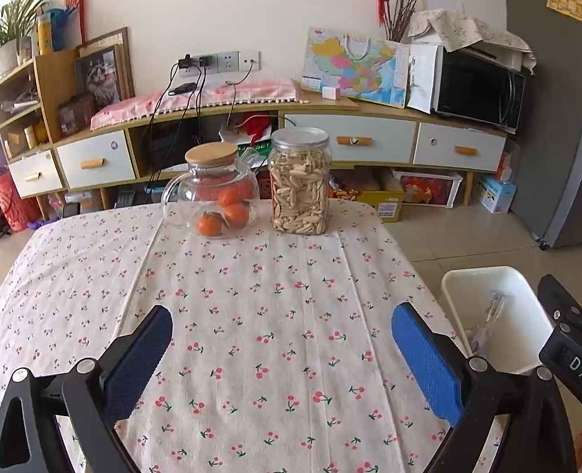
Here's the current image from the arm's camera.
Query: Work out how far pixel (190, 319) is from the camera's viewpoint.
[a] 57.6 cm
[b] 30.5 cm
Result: [b] 30.5 cm
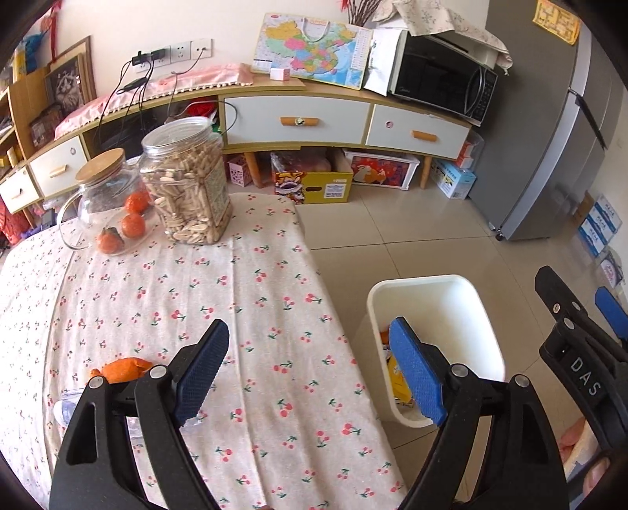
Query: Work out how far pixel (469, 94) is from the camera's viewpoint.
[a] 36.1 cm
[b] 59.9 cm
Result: [b] 59.9 cm
